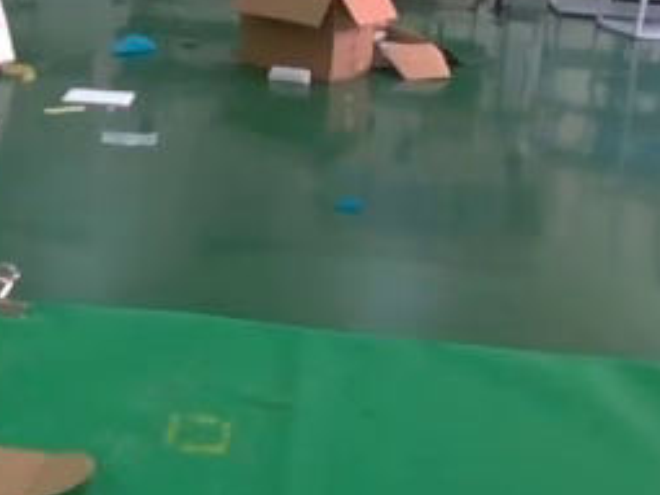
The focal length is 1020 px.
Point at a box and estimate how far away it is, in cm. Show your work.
Pixel: (296, 27)
Opposite edges: (239, 25), (373, 36)
Span in the image = sqrt((373 - 239)^2 + (36 - 25)^2) = 134 px
Actual span ≈ 59.3 cm
Depth = focal length * actual span / span in the image = 1020 * 59.3 / 134 = 451.4 cm
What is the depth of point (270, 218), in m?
3.010
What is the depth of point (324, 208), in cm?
311.4
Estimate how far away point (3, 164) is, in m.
3.243
